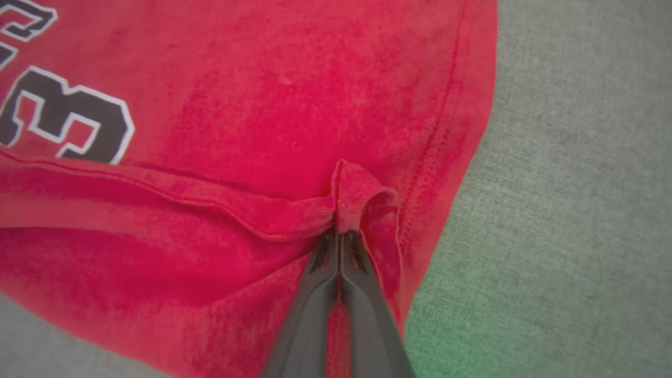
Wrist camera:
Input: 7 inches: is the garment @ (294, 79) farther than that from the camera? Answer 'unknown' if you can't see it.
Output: No.
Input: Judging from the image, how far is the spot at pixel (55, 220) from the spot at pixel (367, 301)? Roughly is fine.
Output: About 5 inches.
